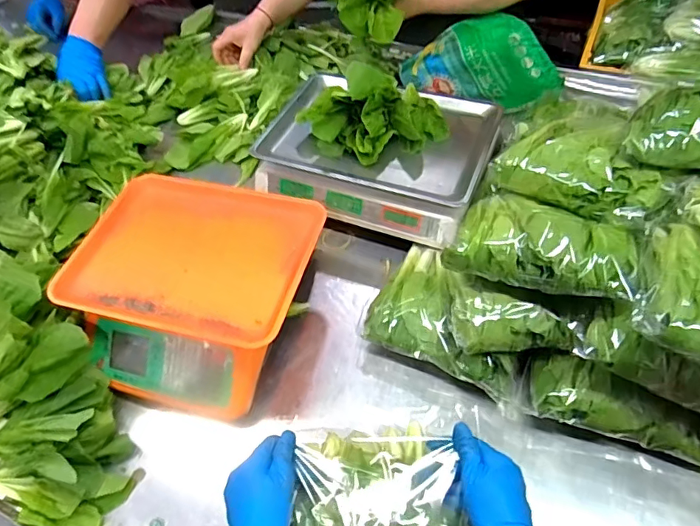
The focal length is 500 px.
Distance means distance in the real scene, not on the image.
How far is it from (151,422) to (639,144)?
2.155ft

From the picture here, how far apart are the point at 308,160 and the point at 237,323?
29.2 cm

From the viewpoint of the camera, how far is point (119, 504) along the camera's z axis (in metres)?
0.574

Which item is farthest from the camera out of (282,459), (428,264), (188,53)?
(188,53)

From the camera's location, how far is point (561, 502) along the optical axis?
0.553m

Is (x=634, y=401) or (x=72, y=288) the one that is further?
(x=72, y=288)

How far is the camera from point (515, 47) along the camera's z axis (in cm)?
105.2

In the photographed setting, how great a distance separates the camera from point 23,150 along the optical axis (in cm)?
77.4

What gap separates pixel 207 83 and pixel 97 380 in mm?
630

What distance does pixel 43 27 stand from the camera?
127.4 cm

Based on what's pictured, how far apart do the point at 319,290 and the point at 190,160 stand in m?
0.386

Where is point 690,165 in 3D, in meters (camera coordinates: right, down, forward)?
(0.364, -0.105, 0.538)

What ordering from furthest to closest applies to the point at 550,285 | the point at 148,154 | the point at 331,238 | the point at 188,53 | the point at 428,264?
the point at 188,53, the point at 148,154, the point at 331,238, the point at 428,264, the point at 550,285

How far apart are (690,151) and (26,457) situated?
799 millimetres

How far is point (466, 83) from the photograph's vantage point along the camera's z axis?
3.405ft

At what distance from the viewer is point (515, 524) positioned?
431 millimetres

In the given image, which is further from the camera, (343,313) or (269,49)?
(269,49)

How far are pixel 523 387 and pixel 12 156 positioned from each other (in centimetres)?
80.5

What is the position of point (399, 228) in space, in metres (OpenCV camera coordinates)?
(0.073, -0.051, 0.745)

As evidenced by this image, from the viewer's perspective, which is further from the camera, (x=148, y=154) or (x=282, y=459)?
(x=148, y=154)

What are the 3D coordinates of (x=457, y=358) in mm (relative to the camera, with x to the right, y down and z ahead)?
(130, 116, 606)

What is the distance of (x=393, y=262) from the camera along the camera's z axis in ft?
2.516

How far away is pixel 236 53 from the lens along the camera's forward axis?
109.7 centimetres
